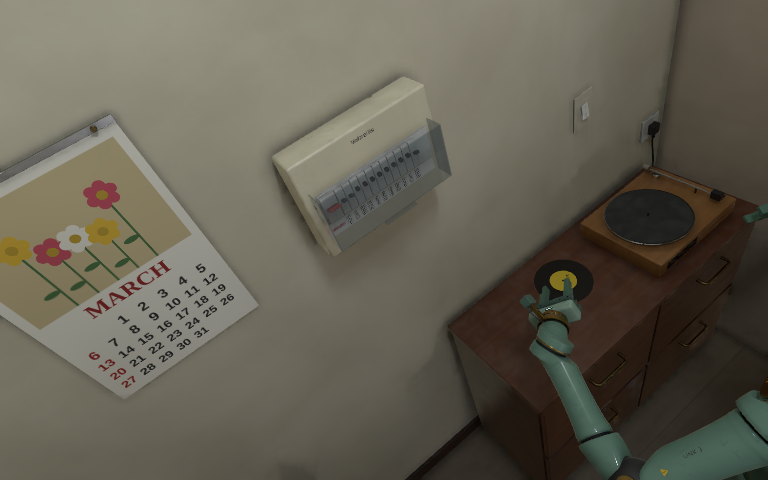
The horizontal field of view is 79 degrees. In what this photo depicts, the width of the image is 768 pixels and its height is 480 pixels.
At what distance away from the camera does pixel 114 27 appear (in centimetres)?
64.8

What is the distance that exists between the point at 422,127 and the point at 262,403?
791mm

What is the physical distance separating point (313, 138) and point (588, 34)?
2.688 ft

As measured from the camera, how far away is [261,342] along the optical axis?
1084 mm

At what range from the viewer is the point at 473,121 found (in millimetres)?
1125

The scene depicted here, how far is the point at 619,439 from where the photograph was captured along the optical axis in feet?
2.893

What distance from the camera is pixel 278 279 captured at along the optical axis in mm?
1023

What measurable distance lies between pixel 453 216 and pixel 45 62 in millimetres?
916

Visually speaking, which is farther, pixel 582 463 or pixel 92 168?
pixel 582 463

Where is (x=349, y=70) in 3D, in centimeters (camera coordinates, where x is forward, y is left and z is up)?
(87.9, 6.5, 32.1)

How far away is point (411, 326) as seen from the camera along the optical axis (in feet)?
4.555

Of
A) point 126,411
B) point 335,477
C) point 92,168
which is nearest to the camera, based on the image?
point 92,168

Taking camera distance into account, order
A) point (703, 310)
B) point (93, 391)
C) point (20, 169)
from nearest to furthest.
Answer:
point (20, 169) → point (93, 391) → point (703, 310)

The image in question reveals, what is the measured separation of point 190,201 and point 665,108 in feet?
5.157

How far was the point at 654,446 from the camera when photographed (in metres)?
1.764

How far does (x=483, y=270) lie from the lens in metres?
1.461

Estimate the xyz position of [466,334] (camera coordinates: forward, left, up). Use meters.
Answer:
(1.425, -0.253, -0.290)

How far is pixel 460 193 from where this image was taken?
1.224 meters

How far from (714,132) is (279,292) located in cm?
146.3

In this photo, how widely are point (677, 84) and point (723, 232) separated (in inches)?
19.68

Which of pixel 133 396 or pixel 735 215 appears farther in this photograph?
pixel 735 215

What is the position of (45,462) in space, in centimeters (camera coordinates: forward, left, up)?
(91.6, 66.8, -43.9)
